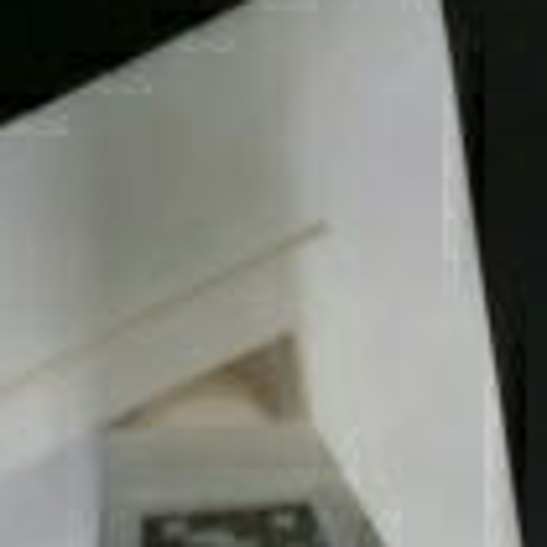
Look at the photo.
How far is the surface at (x=153, y=59) from where the picture was taken (centimeters)? A rough figure will do. Spell it out.
=> twelve centimetres
Can you tell how far the surface at (x=247, y=205) is from the camera (centimeters)? A rough figure will do. Spell it out.
=> twelve centimetres
Estimate how far from the lens the surface at (x=487, y=523) is. I need it in centimeters. A rough figure will do. Spell it out.
=> thirteen centimetres
Tell me how far into the scene the surface at (x=174, y=398) sits, measured from the camera. I need it in centimeters. A rough figure will do. Spell it out.
=> thirteen centimetres
Quick one: depth of the surface at (x=2, y=388) (centimeters)? A rough figure will do. Spell it out.
=> twelve centimetres
Report the depth value at the surface at (x=461, y=513). I need it in centimeters. A rough figure will do. Spell it out.
=> thirteen centimetres
